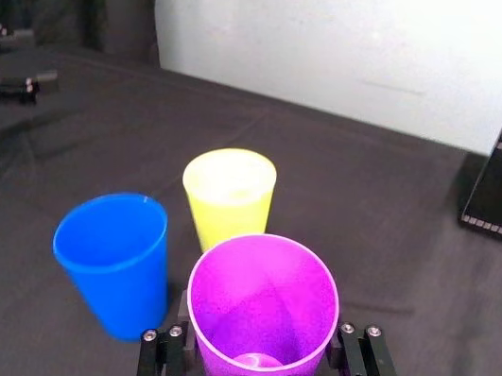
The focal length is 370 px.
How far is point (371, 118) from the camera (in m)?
0.761
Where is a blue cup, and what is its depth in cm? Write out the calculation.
Position in the image: (110, 241)
Edge pixels: (110, 195), (110, 333)
Apparent size = 333 - 195 = 138 px
Real size ≈ 9.1 cm
Depth = focal length * real size / apparent size = 370 * 9.1 / 138 = 24.4 cm
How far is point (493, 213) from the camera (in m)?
0.306
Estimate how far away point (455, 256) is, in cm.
30.3
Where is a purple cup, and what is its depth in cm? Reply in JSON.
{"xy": [263, 295], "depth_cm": 18.2}
